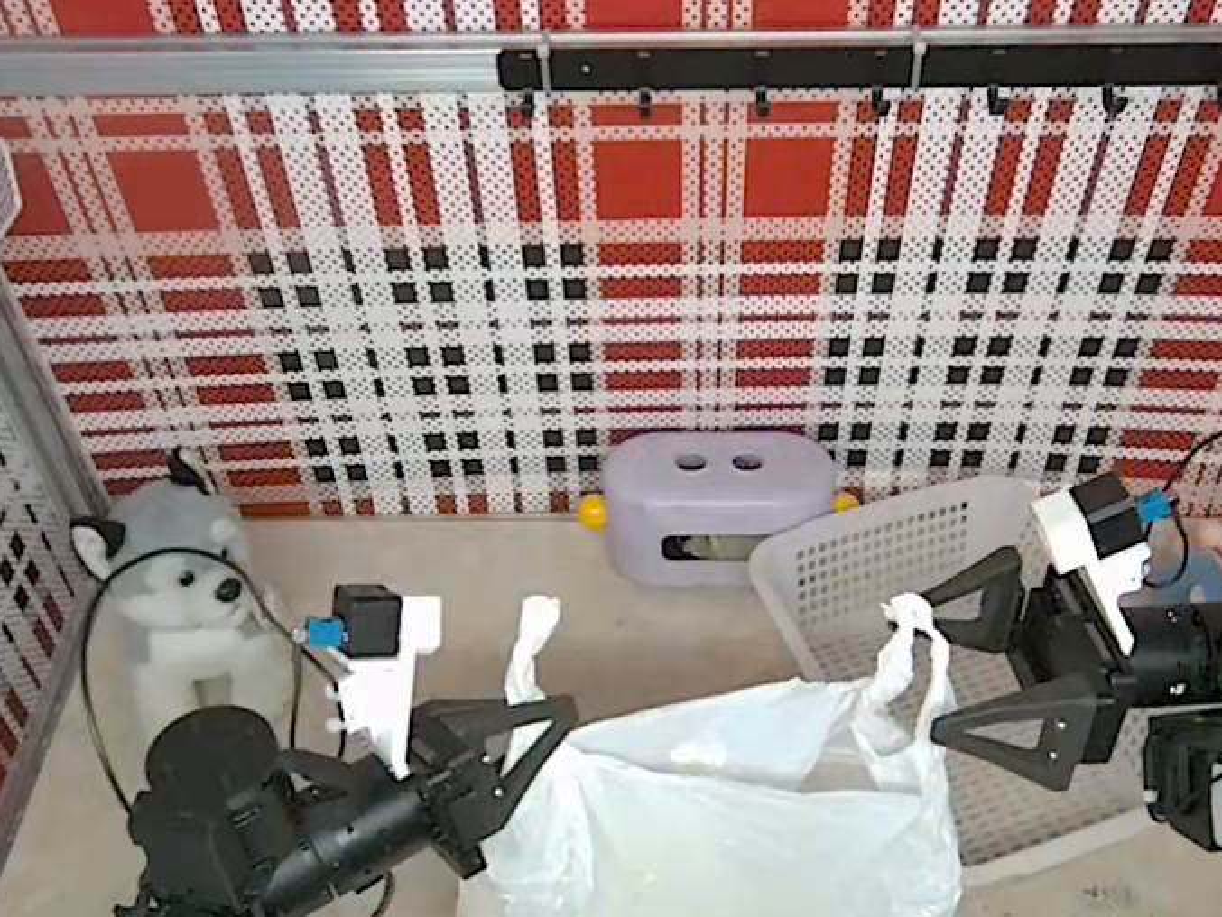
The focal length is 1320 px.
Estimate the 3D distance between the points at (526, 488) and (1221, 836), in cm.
75.9
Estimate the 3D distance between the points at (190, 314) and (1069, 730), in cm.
80.5
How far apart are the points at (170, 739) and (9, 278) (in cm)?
66.1
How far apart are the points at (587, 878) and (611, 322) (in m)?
0.556
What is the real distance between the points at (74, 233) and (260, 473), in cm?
27.2
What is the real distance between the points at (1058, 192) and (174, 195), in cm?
68.0
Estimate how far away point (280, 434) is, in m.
1.209
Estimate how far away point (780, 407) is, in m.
1.211
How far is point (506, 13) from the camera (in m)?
0.903
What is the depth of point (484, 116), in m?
0.967
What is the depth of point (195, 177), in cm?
100.5
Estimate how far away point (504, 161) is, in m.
0.998
